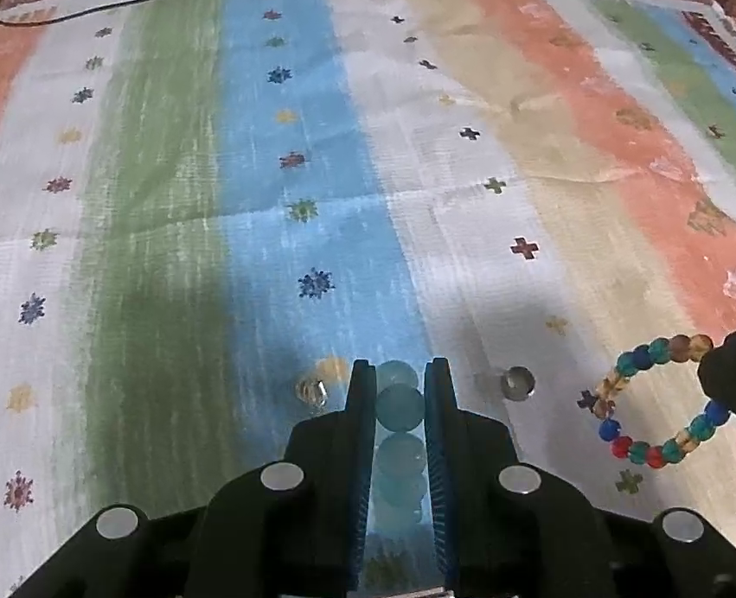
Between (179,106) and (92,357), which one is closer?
(92,357)

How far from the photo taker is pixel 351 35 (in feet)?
1.645

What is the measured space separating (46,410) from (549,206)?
0.367 meters

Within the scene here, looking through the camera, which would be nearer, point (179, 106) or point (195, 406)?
point (195, 406)

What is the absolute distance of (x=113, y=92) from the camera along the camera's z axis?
1.386 feet

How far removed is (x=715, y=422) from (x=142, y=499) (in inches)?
9.99

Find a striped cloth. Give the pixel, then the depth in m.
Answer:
(182, 216), 0.352 m

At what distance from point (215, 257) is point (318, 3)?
0.372 metres

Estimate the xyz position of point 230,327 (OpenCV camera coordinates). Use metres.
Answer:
(-0.082, 0.017, 0.309)

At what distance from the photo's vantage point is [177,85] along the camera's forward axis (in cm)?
43.5

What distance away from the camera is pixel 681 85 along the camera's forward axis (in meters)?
0.536

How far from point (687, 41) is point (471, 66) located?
424mm

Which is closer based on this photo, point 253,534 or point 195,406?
point 253,534

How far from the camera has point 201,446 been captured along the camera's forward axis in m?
0.263

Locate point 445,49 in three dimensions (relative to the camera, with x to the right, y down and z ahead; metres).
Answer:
(0.079, -0.258, 0.504)

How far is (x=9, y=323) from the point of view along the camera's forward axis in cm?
28.6

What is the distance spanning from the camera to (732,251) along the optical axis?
1.235 ft

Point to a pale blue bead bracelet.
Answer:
[400,441]

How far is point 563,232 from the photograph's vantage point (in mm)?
366
